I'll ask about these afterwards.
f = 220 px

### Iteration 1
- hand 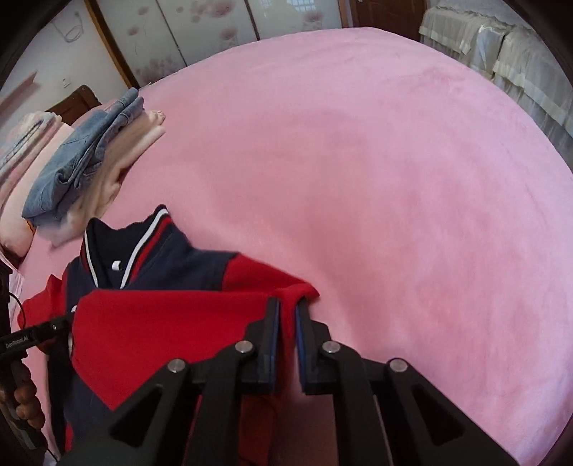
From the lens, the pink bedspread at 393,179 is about 143 millimeters away.

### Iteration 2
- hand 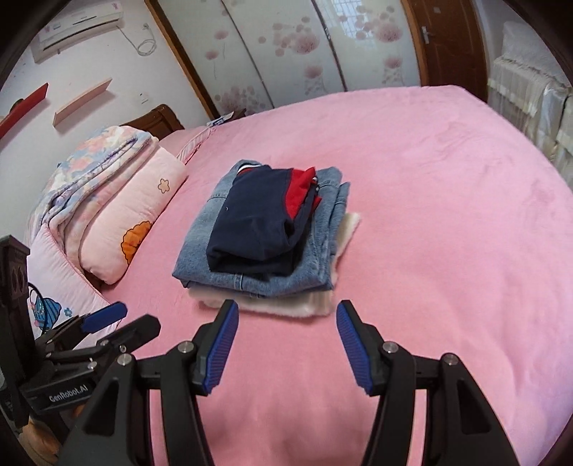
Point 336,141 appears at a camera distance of 661 millimeters.
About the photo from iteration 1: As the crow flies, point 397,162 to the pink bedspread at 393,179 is 22 millimeters.
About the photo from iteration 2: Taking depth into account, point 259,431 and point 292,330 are 174 millimeters apart.
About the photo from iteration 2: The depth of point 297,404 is 248 millimeters.
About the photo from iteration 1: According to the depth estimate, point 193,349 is 111 millimeters from the camera.
